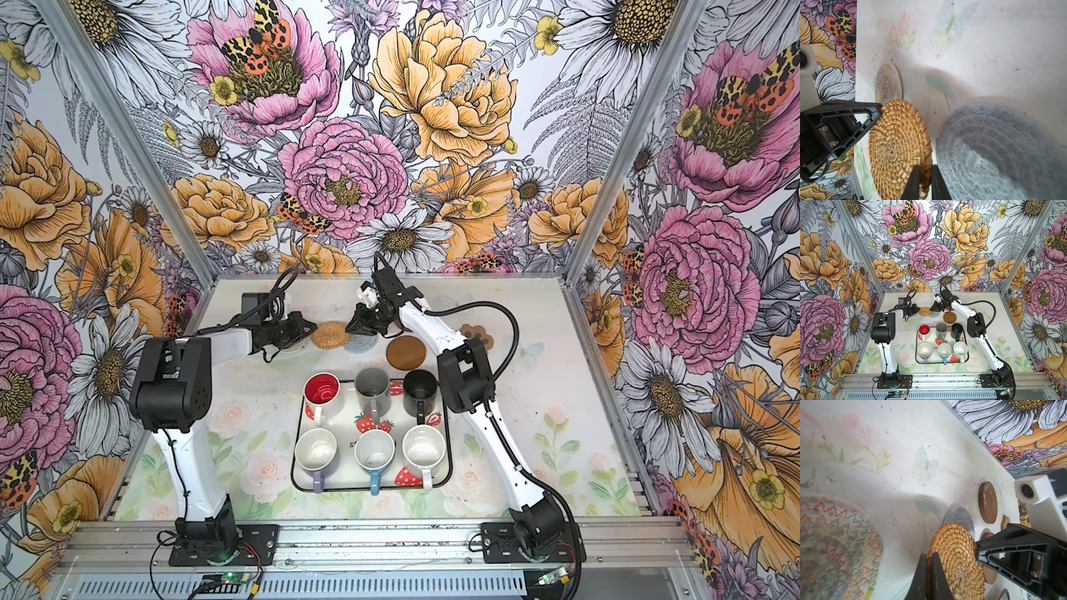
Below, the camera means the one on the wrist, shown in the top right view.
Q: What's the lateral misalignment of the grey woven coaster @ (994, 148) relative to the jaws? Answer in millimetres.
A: 56 to the right
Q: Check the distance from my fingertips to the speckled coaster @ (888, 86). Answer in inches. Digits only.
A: 6.5
